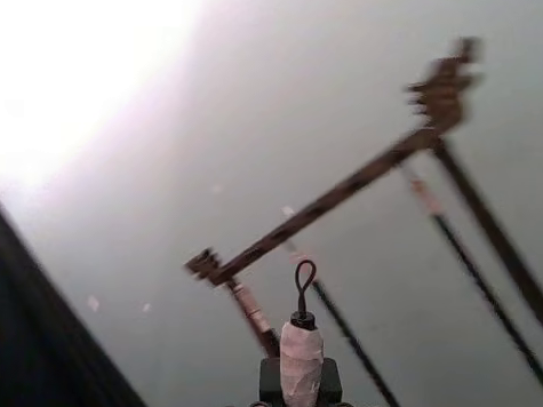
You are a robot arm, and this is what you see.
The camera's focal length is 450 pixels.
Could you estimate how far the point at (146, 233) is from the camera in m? 0.773 m
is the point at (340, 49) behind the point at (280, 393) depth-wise yes
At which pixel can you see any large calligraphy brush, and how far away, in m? (302, 368), 0.136 m
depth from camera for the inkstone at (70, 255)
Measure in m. This photo doesn't show any inkstone.
